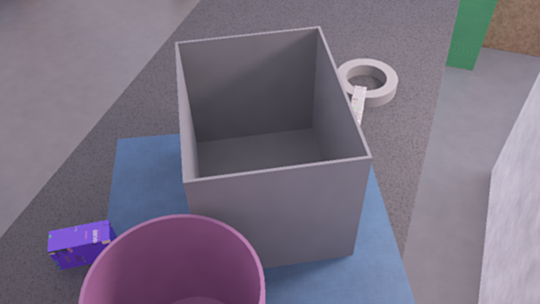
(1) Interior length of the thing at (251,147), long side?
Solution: 10 inches.
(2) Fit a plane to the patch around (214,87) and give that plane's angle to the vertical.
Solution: 0 deg.
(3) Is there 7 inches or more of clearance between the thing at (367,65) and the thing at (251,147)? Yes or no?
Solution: No.
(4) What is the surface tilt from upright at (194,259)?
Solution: 8 deg.
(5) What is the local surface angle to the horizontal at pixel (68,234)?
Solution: 0 deg.
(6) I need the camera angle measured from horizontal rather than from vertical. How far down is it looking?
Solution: 47 deg.
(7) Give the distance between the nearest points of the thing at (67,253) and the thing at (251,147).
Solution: 5 inches.
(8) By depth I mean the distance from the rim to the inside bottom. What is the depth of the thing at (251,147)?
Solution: 8 inches.
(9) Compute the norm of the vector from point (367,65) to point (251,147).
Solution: 12 inches.
